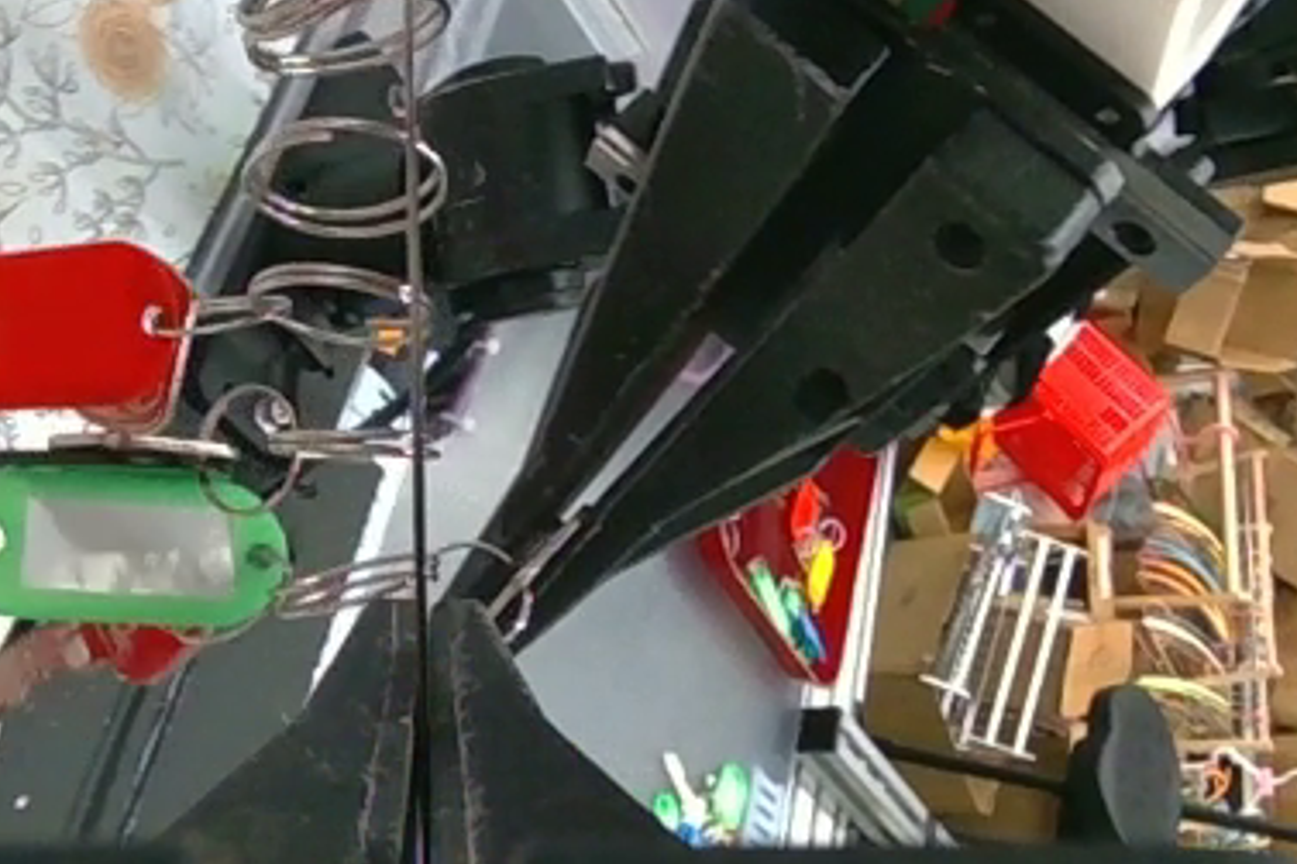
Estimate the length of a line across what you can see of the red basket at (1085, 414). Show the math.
Actual size: about 35.4 cm
Opposite edges: (1028, 480), (1142, 365)
Size in the image = sqrt((1142 - 1028)^2 + (480 - 365)^2) = 162 px
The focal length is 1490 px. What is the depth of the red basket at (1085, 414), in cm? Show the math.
Distance from the camera = focal length * actual size / size in the image = 1490 * 35.4 / 162 = 325.6 cm
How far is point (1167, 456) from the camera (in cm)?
363.6
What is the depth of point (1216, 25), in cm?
17.8
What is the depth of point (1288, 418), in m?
3.78
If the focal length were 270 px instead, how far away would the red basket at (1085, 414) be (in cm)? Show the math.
Distance from the camera = focal length * actual size / size in the image = 270 * 35.4 / 162 = 59.0 cm
